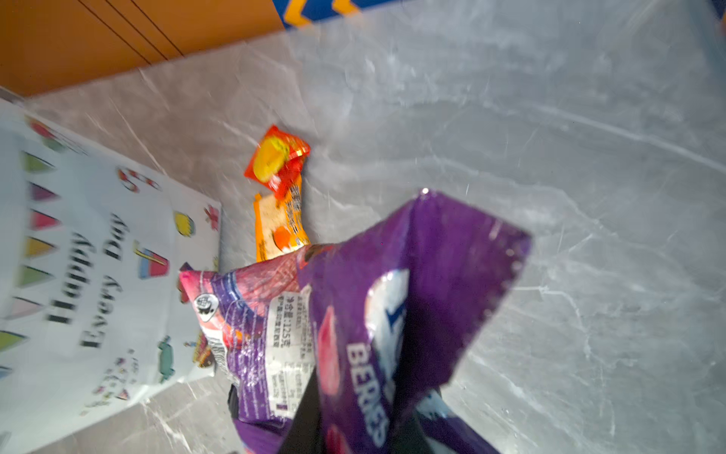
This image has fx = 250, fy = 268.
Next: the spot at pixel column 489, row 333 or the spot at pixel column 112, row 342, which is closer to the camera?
The spot at pixel column 112, row 342
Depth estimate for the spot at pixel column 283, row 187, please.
About 12.8 inches
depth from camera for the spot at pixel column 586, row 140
About 11.6 inches
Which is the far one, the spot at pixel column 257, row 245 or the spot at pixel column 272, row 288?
The spot at pixel column 257, row 245
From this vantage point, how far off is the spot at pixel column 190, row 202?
About 11.3 inches
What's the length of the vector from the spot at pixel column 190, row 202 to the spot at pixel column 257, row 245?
About 3.4 inches
